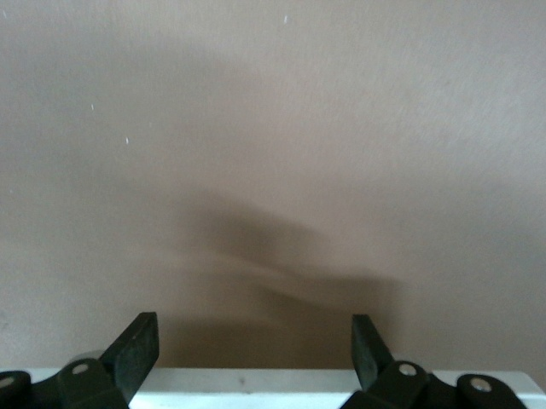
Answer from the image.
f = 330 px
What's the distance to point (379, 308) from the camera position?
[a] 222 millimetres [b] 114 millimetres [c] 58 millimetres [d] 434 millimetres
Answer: [a]
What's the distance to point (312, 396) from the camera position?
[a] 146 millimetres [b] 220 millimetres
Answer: [a]
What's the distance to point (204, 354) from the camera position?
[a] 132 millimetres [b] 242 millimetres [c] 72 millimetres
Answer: [b]
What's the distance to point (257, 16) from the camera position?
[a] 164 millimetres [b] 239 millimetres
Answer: [a]
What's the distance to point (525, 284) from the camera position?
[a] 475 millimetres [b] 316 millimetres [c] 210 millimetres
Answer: [c]
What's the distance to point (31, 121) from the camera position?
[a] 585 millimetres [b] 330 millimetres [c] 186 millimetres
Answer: [c]
